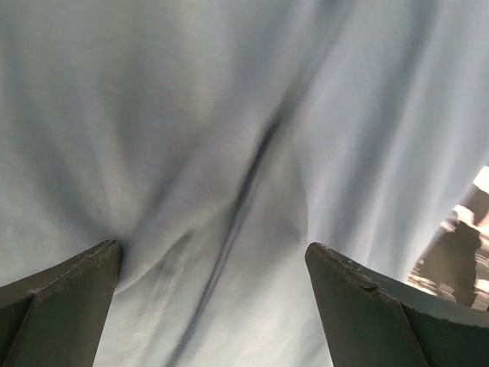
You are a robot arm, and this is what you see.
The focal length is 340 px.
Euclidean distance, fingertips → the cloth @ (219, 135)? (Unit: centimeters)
5.1 centimeters
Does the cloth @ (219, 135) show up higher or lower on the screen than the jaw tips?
higher
